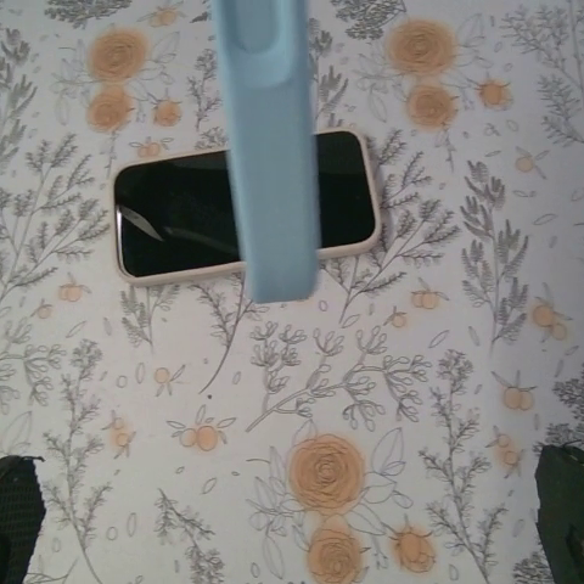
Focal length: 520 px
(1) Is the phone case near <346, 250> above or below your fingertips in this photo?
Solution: above
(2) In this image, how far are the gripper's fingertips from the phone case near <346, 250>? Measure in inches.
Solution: approx 8.0 inches
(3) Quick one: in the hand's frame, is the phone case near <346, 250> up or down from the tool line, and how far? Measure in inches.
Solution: 1.1 inches down
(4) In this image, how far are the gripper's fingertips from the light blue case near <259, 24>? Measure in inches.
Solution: approx 2.9 inches
